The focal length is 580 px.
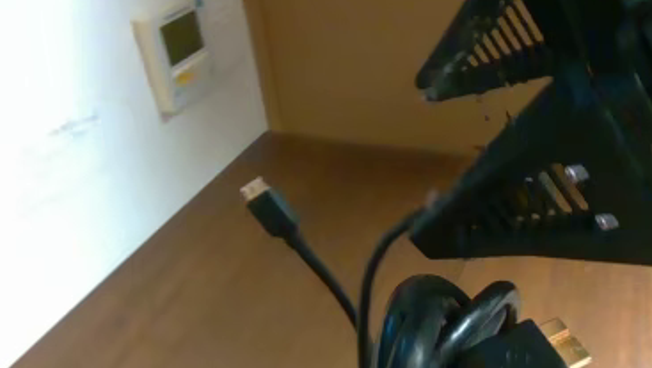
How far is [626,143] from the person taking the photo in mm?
139

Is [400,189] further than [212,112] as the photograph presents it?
No

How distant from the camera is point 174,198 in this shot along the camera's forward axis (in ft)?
2.820

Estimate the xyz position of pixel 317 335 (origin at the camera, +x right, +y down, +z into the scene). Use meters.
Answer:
(-0.009, 0.164, 0.623)

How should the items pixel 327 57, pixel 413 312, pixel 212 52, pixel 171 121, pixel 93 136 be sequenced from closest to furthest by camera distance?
pixel 413 312 < pixel 93 136 < pixel 171 121 < pixel 212 52 < pixel 327 57

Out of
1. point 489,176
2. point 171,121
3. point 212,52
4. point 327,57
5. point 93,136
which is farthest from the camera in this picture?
point 327,57

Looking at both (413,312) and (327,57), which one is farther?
(327,57)

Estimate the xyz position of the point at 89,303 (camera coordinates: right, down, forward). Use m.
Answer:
(-0.275, 0.142, 0.718)

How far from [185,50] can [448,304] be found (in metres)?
0.783

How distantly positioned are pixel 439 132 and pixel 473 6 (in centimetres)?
70.6

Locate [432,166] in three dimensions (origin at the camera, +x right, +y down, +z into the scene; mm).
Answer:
(169, -28, 903)

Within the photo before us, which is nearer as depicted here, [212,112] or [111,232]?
[111,232]

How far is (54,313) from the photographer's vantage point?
2.268 feet

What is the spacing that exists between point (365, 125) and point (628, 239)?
840 mm

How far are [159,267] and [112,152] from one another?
0.496ft

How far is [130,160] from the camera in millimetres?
776

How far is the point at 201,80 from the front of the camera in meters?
0.875

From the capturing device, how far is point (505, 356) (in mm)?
109

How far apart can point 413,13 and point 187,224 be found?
0.442m

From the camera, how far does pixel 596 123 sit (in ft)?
0.450

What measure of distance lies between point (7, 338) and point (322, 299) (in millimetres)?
328

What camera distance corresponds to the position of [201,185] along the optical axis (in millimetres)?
912

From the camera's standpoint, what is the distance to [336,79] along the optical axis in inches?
38.18
